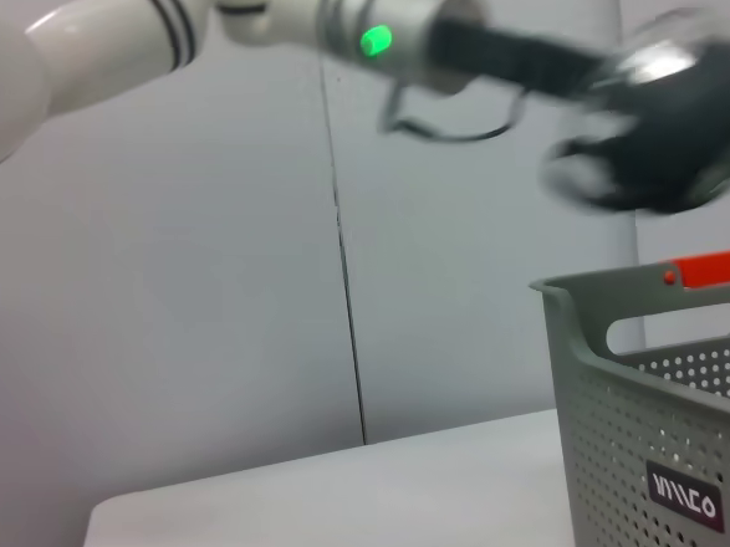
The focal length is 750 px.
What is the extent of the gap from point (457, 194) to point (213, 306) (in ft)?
1.009

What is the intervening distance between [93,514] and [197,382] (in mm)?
174

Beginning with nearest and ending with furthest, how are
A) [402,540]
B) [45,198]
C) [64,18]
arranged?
[64,18] < [402,540] < [45,198]

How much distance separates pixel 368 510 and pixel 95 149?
465 mm

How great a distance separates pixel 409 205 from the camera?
872 millimetres

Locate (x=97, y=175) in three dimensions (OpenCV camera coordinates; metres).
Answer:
(-0.281, -0.103, 0.806)

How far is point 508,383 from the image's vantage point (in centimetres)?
91.4

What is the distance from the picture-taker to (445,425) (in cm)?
90.6

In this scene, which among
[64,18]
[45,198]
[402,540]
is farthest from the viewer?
[45,198]

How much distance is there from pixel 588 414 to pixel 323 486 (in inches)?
12.93

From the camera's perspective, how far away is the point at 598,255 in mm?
918

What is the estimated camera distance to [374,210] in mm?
866

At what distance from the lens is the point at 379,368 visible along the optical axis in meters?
0.885

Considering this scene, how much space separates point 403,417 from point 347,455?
0.407ft

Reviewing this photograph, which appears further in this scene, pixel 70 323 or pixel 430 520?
pixel 70 323

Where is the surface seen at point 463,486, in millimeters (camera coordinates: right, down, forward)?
(88, 190, 673)

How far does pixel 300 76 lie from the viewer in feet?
2.737

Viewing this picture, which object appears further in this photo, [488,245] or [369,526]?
[488,245]

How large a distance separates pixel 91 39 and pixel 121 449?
49.9cm

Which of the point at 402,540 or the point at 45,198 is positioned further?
the point at 45,198

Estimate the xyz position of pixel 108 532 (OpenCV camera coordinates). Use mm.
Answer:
(-225, 229, 678)

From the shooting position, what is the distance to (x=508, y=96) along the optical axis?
0.876 m

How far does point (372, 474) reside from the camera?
730mm
